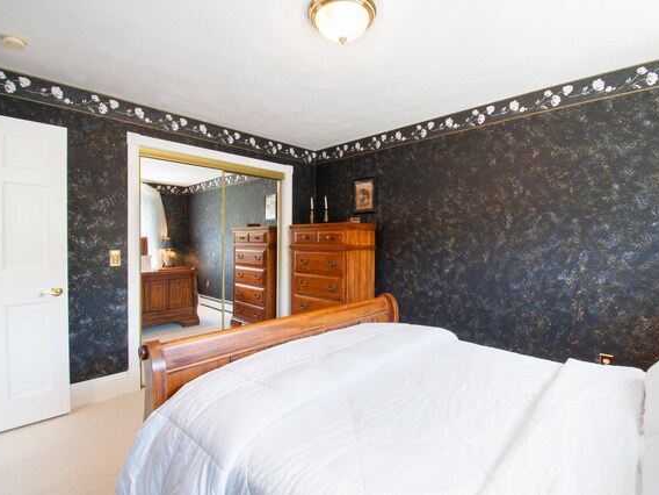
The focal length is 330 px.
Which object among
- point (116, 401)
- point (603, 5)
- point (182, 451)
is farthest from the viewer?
point (116, 401)

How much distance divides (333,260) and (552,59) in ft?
7.84

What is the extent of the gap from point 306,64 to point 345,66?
26 cm

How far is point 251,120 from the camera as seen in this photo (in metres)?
3.28

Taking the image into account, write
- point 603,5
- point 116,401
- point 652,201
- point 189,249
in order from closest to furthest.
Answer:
point 603,5 → point 652,201 → point 116,401 → point 189,249

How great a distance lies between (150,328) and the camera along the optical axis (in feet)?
10.3

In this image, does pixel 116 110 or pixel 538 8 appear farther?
pixel 116 110

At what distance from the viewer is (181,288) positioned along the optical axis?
345cm

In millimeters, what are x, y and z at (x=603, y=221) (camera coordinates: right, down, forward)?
(1969, -187, 2283)

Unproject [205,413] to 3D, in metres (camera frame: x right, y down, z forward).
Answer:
(-0.41, 0.55, 1.10)

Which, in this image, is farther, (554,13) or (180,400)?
(554,13)

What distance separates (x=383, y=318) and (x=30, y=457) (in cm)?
240

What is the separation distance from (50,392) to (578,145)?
432 cm

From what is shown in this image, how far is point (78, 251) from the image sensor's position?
2.68 meters

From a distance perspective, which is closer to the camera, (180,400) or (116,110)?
(180,400)

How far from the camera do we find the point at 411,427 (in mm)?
1043

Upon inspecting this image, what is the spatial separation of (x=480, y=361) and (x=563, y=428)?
1.94 ft

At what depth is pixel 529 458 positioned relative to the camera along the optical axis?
85 centimetres

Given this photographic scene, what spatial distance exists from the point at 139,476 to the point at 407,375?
3.58 ft

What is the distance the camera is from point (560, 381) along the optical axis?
1288 mm

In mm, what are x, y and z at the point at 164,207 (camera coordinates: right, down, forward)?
(-1638, -397, 3267)

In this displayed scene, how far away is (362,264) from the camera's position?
3496 millimetres

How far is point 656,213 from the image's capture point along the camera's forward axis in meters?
2.11
